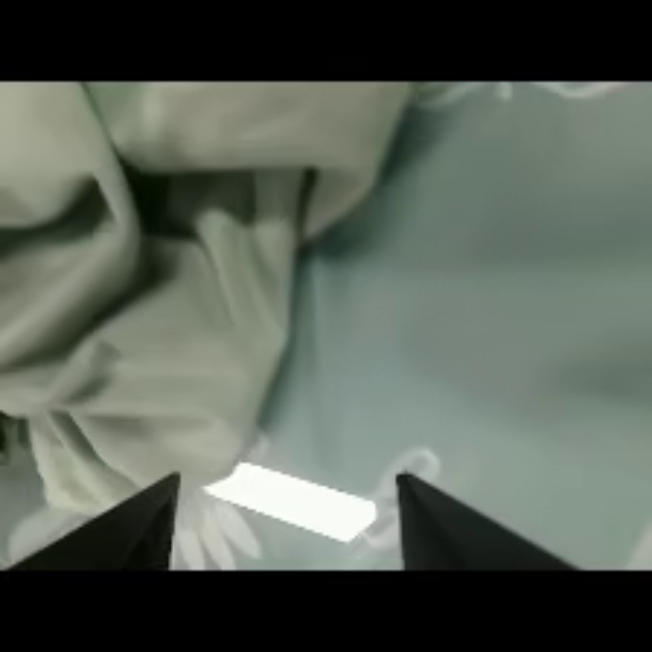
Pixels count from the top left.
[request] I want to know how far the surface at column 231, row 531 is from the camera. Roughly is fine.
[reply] 263 mm
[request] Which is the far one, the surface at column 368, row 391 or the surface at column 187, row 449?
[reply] the surface at column 187, row 449
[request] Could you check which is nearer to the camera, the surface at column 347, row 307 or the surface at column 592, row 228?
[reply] the surface at column 592, row 228
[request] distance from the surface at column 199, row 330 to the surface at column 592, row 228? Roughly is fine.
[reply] 126 mm
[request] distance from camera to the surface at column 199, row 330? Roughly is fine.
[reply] 224 mm
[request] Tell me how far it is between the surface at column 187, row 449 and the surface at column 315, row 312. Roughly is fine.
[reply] 82 mm
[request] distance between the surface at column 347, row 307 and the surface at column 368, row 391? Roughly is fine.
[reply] 26 mm
